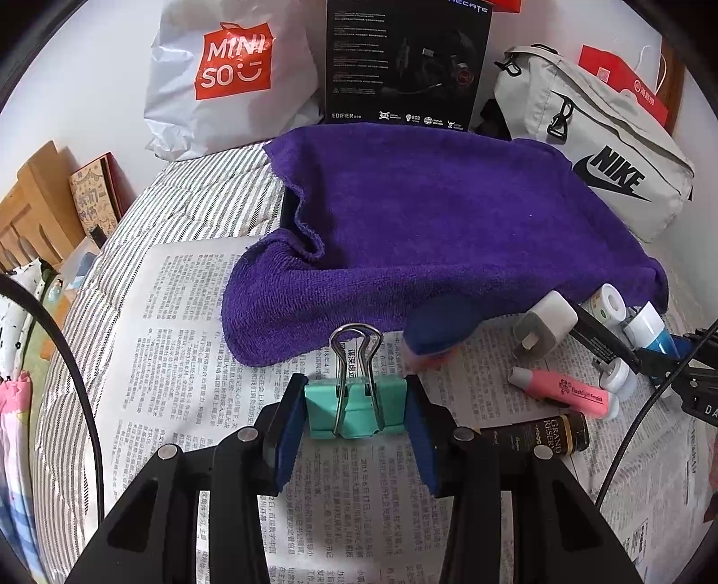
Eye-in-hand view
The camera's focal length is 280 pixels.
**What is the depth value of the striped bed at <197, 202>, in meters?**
Around 0.216m.

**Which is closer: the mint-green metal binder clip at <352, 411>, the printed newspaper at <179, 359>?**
Pretty sure it's the mint-green metal binder clip.

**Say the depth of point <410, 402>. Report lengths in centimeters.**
Estimated at 9.8cm.

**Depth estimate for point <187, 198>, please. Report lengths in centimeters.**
Looks like 22.2cm.

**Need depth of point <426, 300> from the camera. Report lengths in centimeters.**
Point <426, 300> sits about 12.1cm away.

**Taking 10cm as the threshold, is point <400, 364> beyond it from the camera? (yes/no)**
Yes.

